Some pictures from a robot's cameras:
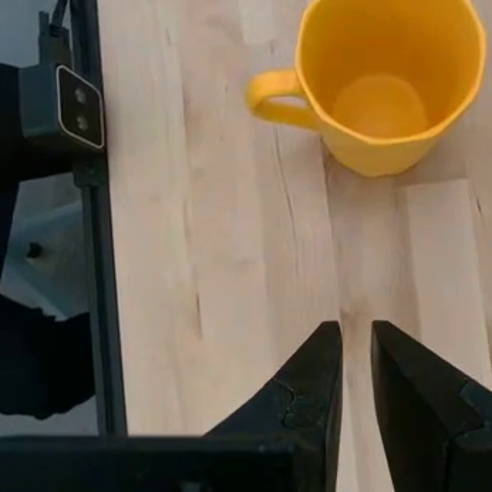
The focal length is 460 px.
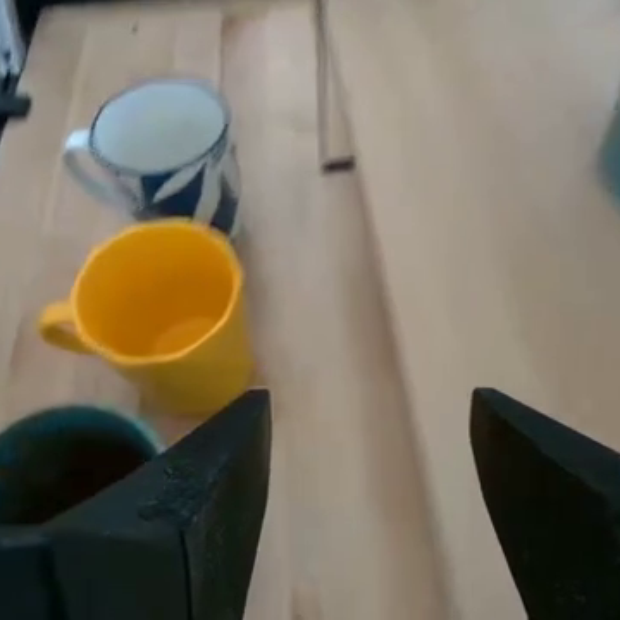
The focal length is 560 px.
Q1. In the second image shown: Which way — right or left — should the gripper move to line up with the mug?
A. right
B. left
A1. B.

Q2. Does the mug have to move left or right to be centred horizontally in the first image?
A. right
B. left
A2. B.

